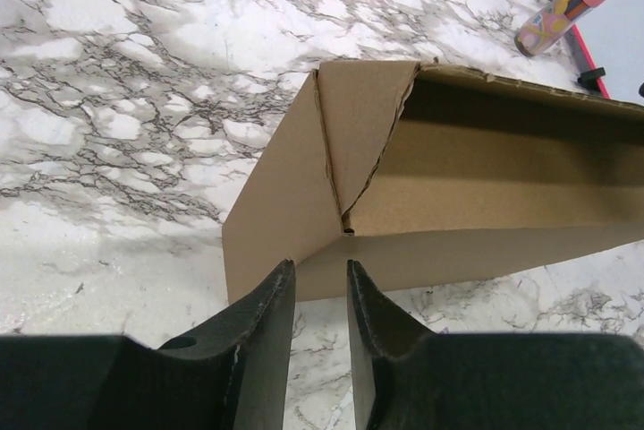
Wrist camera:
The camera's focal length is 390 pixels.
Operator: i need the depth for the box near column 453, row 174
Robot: 14.2 cm
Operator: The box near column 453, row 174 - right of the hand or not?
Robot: yep
